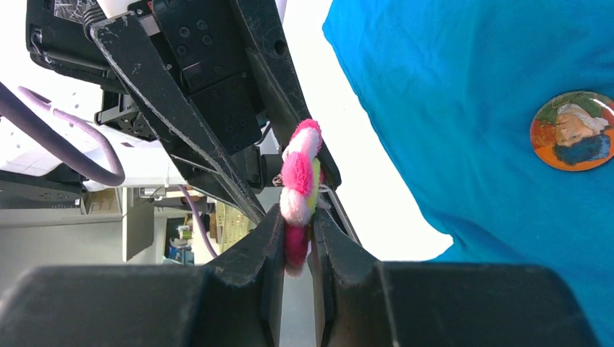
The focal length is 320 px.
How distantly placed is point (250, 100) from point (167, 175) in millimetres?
346

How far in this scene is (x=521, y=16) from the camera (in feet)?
0.650

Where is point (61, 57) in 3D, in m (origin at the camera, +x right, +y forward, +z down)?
(-0.163, 0.208, -0.077)

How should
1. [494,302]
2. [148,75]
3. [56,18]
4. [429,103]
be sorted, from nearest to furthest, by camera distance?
[494,302] → [148,75] → [56,18] → [429,103]

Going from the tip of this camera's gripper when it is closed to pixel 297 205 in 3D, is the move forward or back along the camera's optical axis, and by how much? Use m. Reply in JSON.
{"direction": "back", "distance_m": 0.032}

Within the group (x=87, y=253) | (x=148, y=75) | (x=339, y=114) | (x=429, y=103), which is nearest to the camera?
(x=148, y=75)

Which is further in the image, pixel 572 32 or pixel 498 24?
pixel 498 24

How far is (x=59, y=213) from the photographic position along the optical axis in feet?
9.667

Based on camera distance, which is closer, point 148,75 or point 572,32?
point 148,75

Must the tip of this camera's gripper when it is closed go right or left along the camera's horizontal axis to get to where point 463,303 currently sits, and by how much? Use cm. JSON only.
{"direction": "right", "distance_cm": 1.9}

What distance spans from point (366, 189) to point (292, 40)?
0.397 m

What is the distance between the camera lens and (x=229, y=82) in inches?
7.21

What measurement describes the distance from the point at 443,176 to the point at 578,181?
9.9cm

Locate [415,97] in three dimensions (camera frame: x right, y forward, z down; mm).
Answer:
(104, 293, -71)

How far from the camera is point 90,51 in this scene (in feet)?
0.691

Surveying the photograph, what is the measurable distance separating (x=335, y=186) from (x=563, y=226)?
134 millimetres

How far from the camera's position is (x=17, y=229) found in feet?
9.261

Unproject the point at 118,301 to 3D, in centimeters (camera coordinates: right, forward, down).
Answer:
(-1.9, 3.1, 1.3)

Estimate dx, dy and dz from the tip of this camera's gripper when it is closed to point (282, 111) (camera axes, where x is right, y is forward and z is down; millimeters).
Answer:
(-10, 27, -53)

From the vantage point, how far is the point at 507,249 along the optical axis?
0.683ft

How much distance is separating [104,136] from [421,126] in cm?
32.5

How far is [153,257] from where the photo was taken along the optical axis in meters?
2.904

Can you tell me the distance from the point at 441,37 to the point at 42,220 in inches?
146.30

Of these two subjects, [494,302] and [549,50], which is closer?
[494,302]

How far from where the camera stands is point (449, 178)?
0.843 feet

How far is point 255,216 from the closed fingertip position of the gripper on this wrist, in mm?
23

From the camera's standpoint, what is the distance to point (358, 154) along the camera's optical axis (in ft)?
1.306
